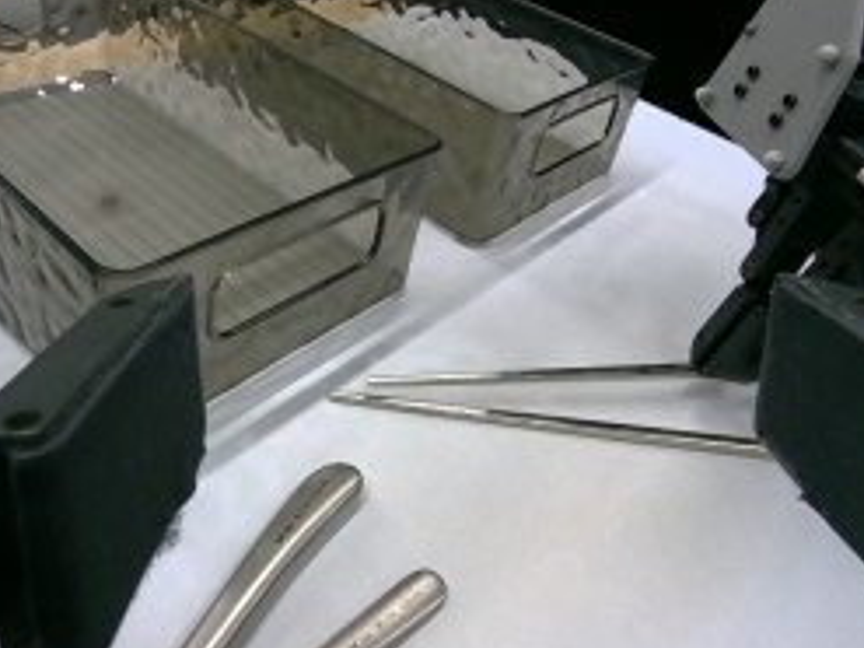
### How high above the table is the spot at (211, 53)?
6.1 cm.

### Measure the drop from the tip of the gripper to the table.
14.7 cm.

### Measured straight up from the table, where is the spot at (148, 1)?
7.0 cm.

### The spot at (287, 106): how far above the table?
5.6 cm.

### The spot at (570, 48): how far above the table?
6.5 cm.

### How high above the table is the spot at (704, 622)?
0.0 cm.

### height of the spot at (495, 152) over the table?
5.9 cm.

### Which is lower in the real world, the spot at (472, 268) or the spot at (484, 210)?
The spot at (472, 268).

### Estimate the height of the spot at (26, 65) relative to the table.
2.2 cm.

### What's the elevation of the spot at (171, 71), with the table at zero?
3.8 cm.

